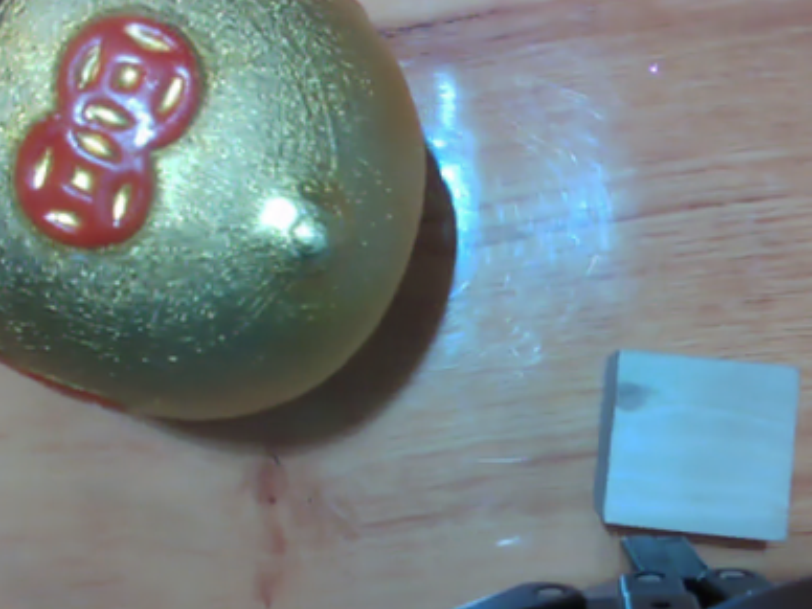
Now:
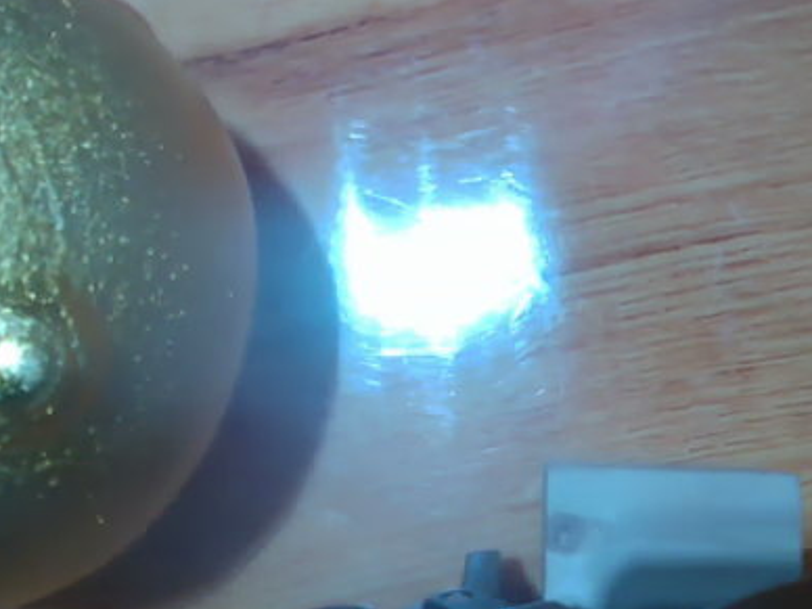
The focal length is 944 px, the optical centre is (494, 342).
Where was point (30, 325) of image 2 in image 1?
[319, 211]
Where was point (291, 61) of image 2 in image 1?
[435, 38]
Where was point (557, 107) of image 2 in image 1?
[637, 89]
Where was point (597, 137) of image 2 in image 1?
[666, 113]
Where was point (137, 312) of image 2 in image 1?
[368, 211]
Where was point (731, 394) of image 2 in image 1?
[753, 318]
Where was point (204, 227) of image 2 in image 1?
[404, 158]
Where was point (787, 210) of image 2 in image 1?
[808, 181]
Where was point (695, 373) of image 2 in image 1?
[727, 300]
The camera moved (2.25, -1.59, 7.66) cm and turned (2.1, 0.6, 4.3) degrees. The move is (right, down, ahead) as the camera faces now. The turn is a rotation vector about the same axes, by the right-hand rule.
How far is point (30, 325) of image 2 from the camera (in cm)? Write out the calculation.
Same point in image 1: (319, 211)
Lens distortion: small
Corrected for the turn = (319, 211) rotated by (-2.1, -0.6, -4.3) degrees = (301, 260)
Parallax in x = 301 - 30 = 271 px
Pixels from centre = 301 - 494 = -193 px
Depth = (focal length · move right - pixels from centre · move ahead) / parallax = (944 · 2.25 - (-193) · 7.66) / 271 = (2124 - (-1478.38)) / 271 = 3602.38 / 271 = 13.3 cm
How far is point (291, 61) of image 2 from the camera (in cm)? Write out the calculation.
Same point in image 1: (435, 38)
Lens distortion: small
Corrected for the turn = (435, 38) rotated by (-2.1, -0.6, -4.3) degrees = (405, 81)
Parallax in x = 405 - 291 = 114 px
Pixels from centre = 405 - 494 = -89 px
Depth = (focal length · move right - pixels from centre · move ahead) / parallax = (944 · 2.25 - (-89) · 7.66) / 114 = (2124 - (-681.74)) / 114 = 2805.74 / 114 = 24.6 cm
